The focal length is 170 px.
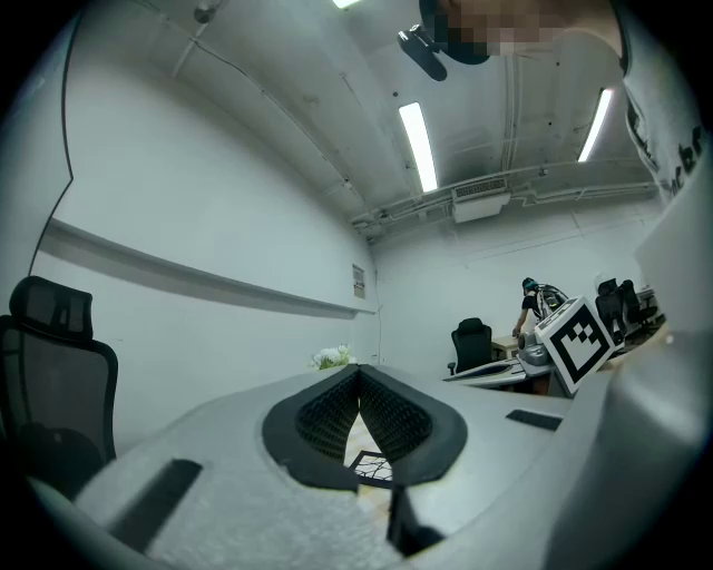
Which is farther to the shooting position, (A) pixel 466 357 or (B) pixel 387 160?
(B) pixel 387 160

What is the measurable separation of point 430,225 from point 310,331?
2859mm

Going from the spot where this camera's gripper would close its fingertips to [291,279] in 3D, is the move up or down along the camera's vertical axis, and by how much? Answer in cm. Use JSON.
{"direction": "up", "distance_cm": 7.9}

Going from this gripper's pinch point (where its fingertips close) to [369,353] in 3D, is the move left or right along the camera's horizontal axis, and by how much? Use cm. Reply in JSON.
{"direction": "right", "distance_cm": 21.2}

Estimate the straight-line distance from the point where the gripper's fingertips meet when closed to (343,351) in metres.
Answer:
0.50

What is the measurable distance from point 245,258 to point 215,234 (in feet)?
0.94

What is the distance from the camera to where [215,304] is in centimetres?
100.3

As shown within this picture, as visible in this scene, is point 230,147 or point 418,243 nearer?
point 230,147

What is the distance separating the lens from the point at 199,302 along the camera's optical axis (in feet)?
2.97

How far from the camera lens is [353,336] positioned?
2.52 meters

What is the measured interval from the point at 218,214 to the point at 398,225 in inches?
122.80

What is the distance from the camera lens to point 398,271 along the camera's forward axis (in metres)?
3.21

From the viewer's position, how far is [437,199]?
2532 mm

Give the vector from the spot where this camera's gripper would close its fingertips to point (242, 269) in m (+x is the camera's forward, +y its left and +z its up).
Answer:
(1.001, 0.857, 0.149)

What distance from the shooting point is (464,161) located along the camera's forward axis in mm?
2041

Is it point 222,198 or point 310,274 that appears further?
point 310,274

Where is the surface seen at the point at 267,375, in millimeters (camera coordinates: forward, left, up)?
(1231, 754, -797)

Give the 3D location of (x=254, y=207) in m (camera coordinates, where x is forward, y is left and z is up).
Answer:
(1.274, 0.894, 0.663)

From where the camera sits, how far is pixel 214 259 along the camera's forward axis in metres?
0.93

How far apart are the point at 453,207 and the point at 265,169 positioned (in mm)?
2776

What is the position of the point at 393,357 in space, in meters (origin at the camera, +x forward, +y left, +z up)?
(2.837, -0.676, -1.360)

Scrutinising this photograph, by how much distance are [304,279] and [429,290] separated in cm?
219.4

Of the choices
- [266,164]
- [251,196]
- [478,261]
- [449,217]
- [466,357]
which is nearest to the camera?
[251,196]

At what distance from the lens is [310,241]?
6.181 feet

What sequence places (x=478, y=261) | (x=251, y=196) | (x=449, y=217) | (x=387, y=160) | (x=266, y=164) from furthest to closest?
1. (x=449, y=217)
2. (x=478, y=261)
3. (x=387, y=160)
4. (x=266, y=164)
5. (x=251, y=196)

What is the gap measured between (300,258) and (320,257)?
0.34 metres

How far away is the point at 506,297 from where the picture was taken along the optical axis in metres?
2.24
